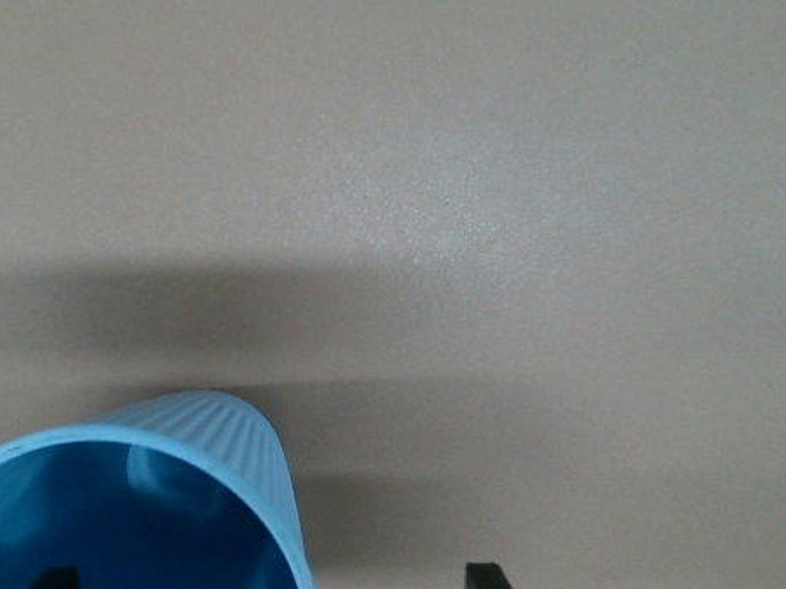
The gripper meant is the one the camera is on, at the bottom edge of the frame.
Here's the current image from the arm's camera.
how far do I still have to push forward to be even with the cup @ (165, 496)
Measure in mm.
64 millimetres
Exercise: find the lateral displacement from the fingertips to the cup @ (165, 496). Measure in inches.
Left: 1.6 inches
